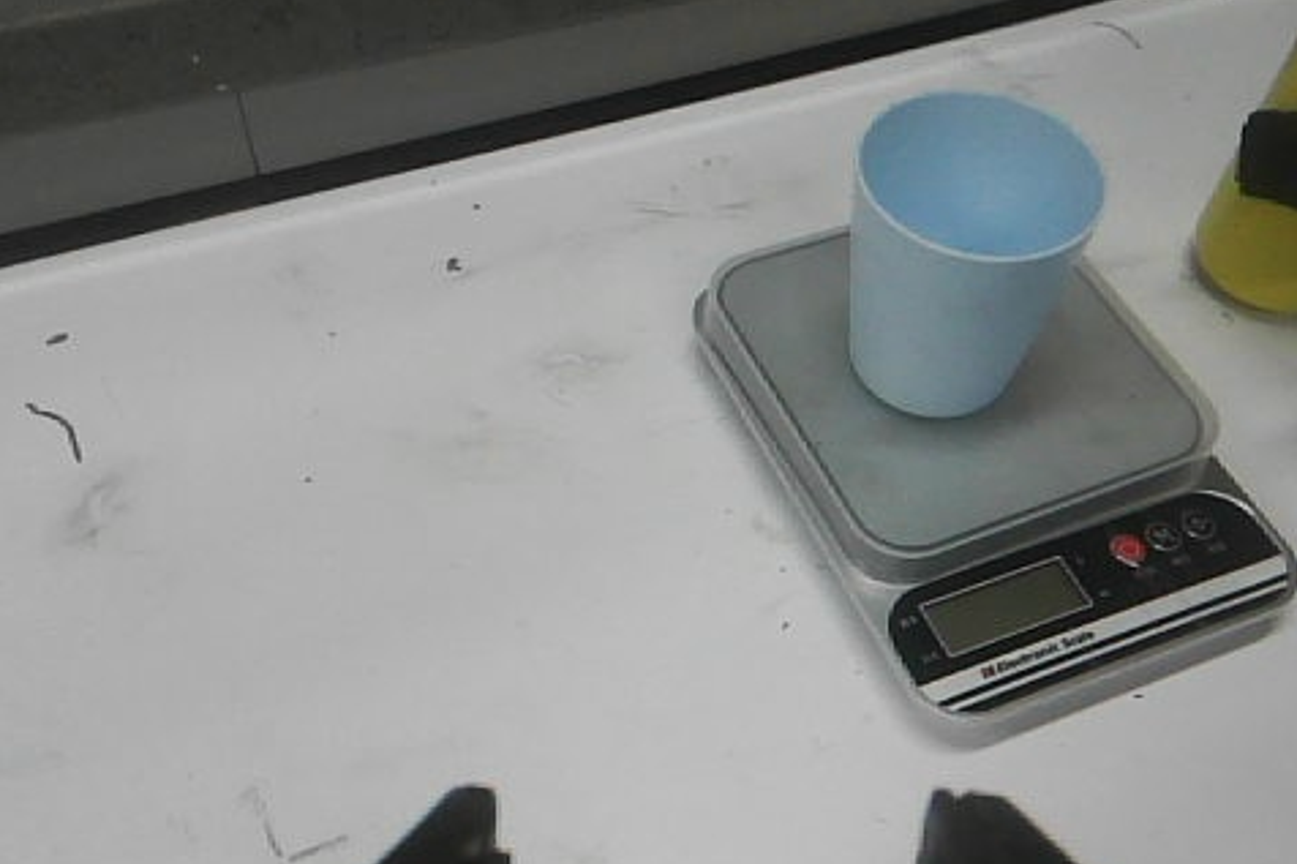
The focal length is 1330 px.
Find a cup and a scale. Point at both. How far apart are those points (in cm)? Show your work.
Cup: at (979, 189), depth ≈ 43.3 cm
Scale: at (1050, 549), depth ≈ 44.3 cm
Offset across the image ≈ 11.9 cm
Depth offset = 44.3 − 43.3 = 1.0 cm
Distance = √(offset across the image² + depth offset²) = √(11.9² + 1.0²) = 11.9 cm
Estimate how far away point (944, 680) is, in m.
0.411
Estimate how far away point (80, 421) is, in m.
0.475
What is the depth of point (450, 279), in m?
0.528
